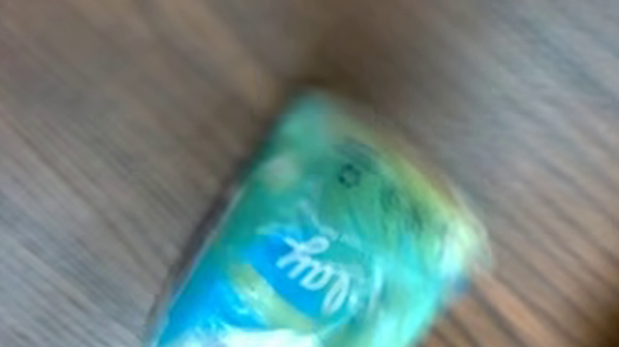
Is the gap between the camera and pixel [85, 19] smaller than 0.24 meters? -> yes
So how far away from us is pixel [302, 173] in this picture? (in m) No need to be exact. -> From the viewpoint of this photo, pixel [302, 173] is 0.13 meters away.
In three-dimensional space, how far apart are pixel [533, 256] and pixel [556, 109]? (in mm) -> The estimated distance from pixel [556, 109] to pixel [533, 256] is 40 millimeters.
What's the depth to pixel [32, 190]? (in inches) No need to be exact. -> The camera is separated from pixel [32, 190] by 6 inches.
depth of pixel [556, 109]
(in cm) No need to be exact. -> Measured from the camera, pixel [556, 109] is 15 centimeters away.
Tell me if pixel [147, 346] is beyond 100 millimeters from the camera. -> yes
